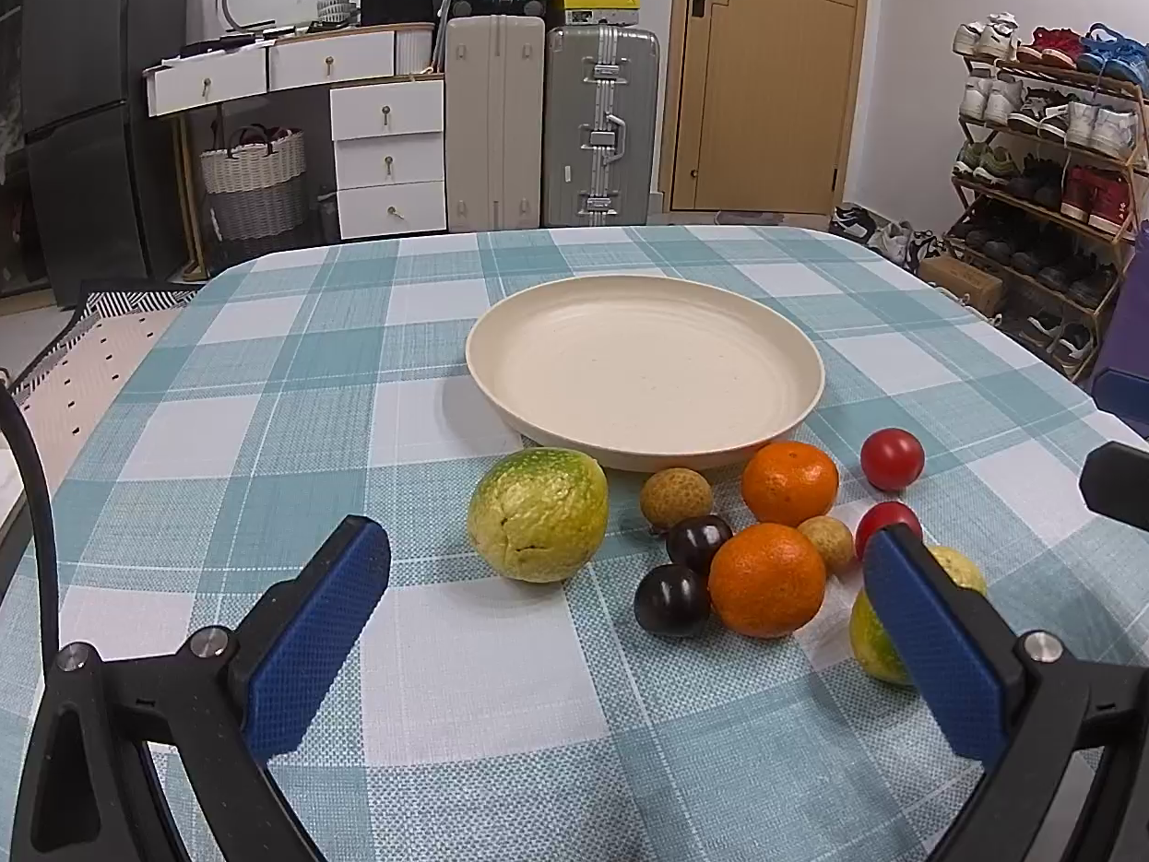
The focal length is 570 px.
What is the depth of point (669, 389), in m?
0.320
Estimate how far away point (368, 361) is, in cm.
33.1
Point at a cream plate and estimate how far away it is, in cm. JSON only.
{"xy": [642, 372], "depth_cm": 33.3}
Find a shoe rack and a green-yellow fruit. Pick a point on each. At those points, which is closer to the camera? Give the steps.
Shoe rack: at (1078, 310), depth ≈ 123.8 cm
Green-yellow fruit: at (539, 510), depth ≈ 18.1 cm
Depths: 18.1 < 123.8
Answer: green-yellow fruit
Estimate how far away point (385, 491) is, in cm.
23.6
